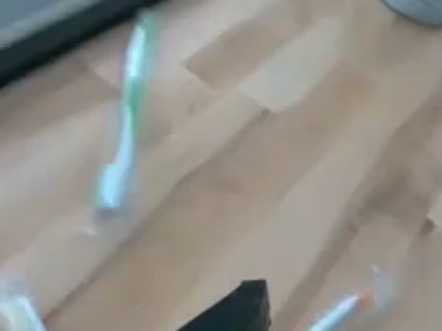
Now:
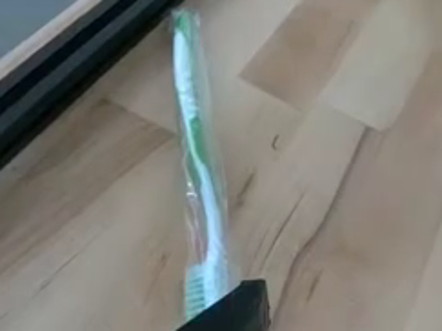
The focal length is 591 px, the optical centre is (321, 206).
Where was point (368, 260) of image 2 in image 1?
[234, 192]
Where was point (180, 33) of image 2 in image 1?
[140, 26]
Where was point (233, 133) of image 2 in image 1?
[163, 98]
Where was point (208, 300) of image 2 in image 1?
[108, 188]
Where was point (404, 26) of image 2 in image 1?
[323, 47]
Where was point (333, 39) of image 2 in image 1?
[261, 48]
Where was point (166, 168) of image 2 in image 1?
[108, 111]
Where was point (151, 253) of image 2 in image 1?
[82, 159]
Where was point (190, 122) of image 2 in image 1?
[129, 83]
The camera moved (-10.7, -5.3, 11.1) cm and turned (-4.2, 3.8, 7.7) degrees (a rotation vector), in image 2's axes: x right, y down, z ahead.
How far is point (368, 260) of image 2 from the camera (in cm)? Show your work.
Same point in image 1: (234, 192)
Lens distortion: small
Without the rotation = (234, 192) rotated by (4.2, -3.8, -7.7) degrees = (189, 163)
Parallax in x = 189 - 368 = -179 px
Pixels from centre = 189 - 321 = -132 px
Depth = (focal length * move right - pixels from centre * move ahead) / parallax = (591 * (-10.7) - (-132) * 11.1) / (-179) = (-6323.7 - (-1465.2)) / (-179) = -4858.5 / (-179) = 27.1 cm
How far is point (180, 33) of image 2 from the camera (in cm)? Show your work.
Same point in image 1: (140, 26)
Lens distortion: small
Without the rotation = (140, 26) rotated by (4.2, -3.8, -7.7) degrees = (64, 3)
Parallax in x = 64 - 180 = -116 px
Pixels from centre = 64 - 321 = -257 px
Depth = (focal length * move right - pixels from centre * move ahead) / parallax = (591 * (-10.7) - (-257) * 11.1) / (-116) = (-6323.7 - (-2852.7)) / (-116) = -3471 / (-116) = 29.9 cm
